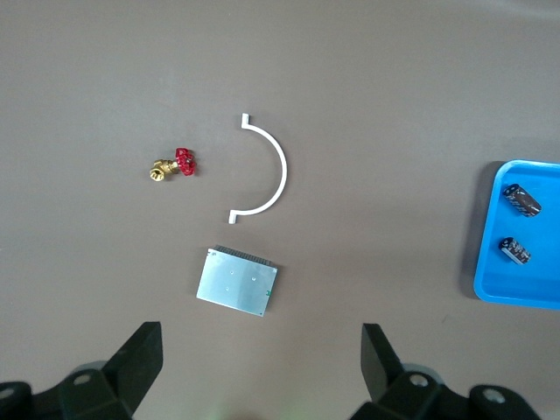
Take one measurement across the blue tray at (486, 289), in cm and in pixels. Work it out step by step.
Actual size ≈ 26.4 cm
Edges: (516, 160), (516, 304)
Size in the image = 304 - 160 = 144 px
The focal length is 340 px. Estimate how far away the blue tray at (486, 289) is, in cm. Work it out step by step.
Distance = focal length · actual size / size in the image = 340 · 26.4 / 144 = 62.3 cm
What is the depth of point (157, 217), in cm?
64.6
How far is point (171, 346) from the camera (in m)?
0.685
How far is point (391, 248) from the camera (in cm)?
64.4
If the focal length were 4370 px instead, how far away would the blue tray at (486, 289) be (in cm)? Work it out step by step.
Distance = focal length · actual size / size in the image = 4370 · 26.4 / 144 = 801.2 cm
